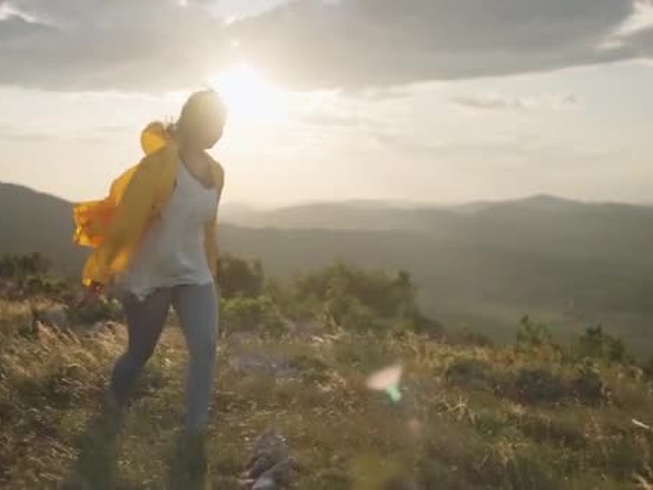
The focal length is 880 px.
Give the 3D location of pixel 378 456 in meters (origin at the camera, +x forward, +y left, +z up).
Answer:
(5.19, -0.31, -1.24)

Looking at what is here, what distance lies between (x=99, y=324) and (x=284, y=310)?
32.1 feet

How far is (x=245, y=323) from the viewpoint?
39.3 ft

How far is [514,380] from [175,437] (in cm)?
419

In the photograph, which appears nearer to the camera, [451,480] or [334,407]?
[451,480]

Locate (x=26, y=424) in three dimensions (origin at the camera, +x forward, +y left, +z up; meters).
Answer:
(6.03, 2.07, -1.24)

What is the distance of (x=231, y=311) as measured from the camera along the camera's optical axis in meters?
12.1

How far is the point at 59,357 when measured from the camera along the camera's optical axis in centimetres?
717

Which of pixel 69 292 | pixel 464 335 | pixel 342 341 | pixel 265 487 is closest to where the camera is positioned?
pixel 265 487

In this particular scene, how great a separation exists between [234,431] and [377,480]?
4.44ft

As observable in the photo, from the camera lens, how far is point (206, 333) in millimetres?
5445

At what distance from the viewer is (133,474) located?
16.2 feet

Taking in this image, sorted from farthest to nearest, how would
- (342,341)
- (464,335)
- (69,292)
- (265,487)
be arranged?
(464,335) > (69,292) > (342,341) > (265,487)

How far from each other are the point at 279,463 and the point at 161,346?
3.44 metres

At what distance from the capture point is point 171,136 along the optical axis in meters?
5.57

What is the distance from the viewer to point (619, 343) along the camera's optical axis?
1729 cm

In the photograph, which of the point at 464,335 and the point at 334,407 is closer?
the point at 334,407

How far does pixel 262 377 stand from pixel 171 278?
6.31ft

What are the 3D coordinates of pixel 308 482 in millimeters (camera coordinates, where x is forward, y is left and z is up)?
(4800, 98, -1294)

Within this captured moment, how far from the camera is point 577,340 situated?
14907 millimetres

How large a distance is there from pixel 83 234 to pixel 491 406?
357cm

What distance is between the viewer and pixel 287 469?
4.93m

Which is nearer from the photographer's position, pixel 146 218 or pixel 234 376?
pixel 146 218
